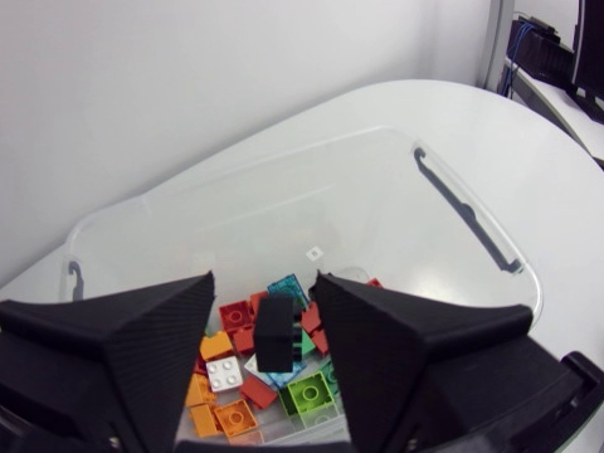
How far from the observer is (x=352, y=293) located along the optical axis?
0.078 metres

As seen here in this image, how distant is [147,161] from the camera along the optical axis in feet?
1.358

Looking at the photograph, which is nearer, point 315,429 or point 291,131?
point 315,429

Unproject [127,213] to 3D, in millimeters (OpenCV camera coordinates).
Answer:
(-123, -8, 175)

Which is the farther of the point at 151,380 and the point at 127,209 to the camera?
the point at 127,209

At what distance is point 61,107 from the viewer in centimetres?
26.0

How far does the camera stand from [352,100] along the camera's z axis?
582 mm

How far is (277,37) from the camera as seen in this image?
422 mm

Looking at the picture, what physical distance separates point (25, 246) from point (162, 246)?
38.7 cm

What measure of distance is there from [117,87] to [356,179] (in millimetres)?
348

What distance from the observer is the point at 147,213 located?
0.181 m

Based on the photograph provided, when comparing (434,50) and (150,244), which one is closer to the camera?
(150,244)

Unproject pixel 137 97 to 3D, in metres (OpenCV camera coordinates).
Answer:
(-0.238, -0.189, 0.337)

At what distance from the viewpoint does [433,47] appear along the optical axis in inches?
29.81

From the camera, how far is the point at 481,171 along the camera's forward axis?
43.8 cm

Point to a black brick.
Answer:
[276, 334]

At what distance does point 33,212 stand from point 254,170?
0.408 m

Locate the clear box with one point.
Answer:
(249,200)

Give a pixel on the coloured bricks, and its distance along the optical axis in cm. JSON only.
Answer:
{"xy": [306, 397], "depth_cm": 22.5}

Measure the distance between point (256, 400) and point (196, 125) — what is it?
0.418 m
